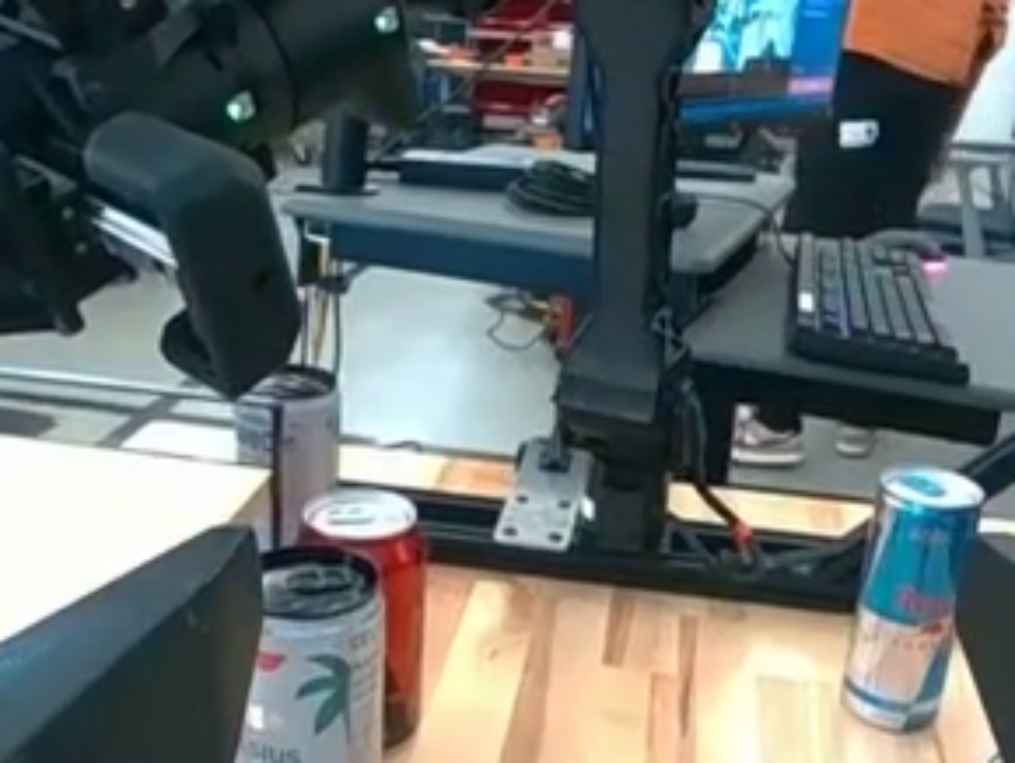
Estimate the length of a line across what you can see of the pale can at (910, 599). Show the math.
Physical span ≈ 13.9 cm
Edge pixels: (887, 725), (935, 471)
Apparent span = √((935 − 887)² + (725 − 471)²) = 258 px
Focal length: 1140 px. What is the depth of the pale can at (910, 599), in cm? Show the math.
Depth = focal length × physical span / apparent span = 1140 × 13.9 / 258 = 61.4 cm
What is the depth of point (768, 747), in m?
0.58
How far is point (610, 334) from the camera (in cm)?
68.8
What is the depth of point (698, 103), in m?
1.19
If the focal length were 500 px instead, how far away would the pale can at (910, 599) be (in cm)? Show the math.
Depth = focal length × physical span / apparent span = 500 × 13.9 / 258 = 26.9 cm
